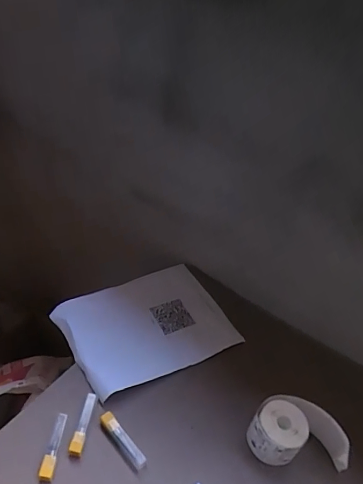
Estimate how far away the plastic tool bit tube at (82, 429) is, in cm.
60.1
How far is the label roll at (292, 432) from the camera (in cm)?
58.6
